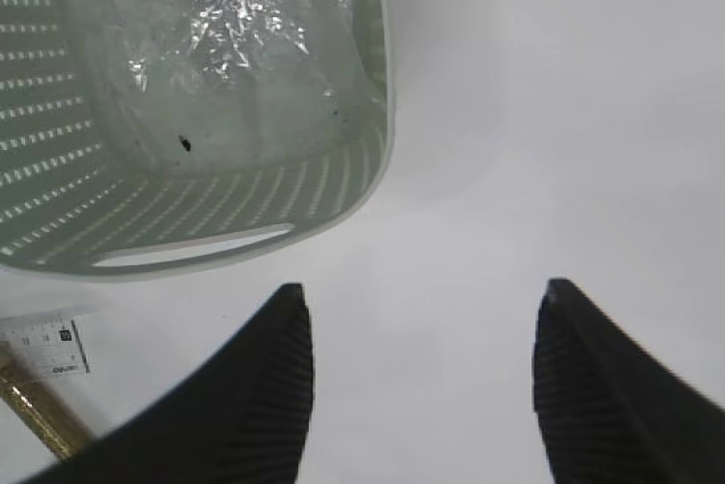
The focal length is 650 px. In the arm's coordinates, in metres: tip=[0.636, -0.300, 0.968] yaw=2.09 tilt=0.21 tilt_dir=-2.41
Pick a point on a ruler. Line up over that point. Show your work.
Ruler: at (45, 344)
Going straight down, the gripper lands at: (430, 134)
Gap right in the picture ≈ -0.180 m
Gap up in the picture ≈ -0.099 m
Picture right, in the arm's axes = (cos(yaw), sin(yaw)) = (cos(2.09), sin(2.09)) = (-0.496, 0.868)
Picture up, in the arm's axes = (-sin(yaw), cos(yaw)) = (-0.868, -0.496)
Move = gap right × picture right + gap up × picture up = -0.180 × (-0.496, 0.868) + (-0.099) × (-0.868, -0.496) = (0.175, -0.107) m
Target = tip + move = (0.636, -0.300) + (0.175, -0.107) = (0.811, -0.407) m
Distance to move = √(0.175² + (-0.107)²) = 0.205 m
Lined up before the move (within 0.02 m)? 0.205 ≥ 0.02, so no
